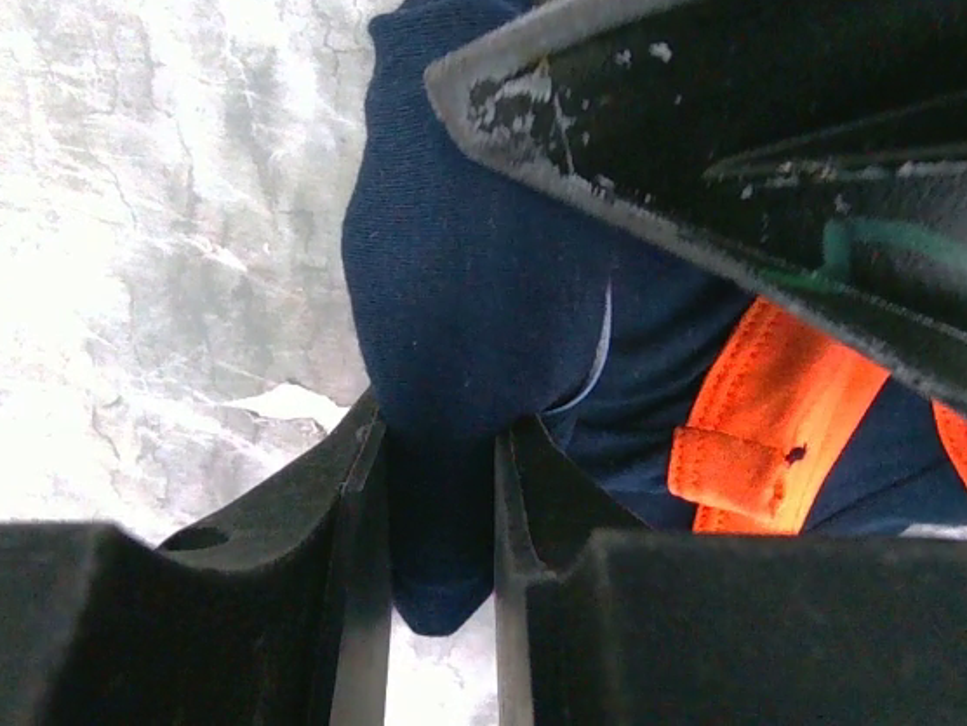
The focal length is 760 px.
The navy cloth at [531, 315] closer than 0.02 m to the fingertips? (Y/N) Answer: N.
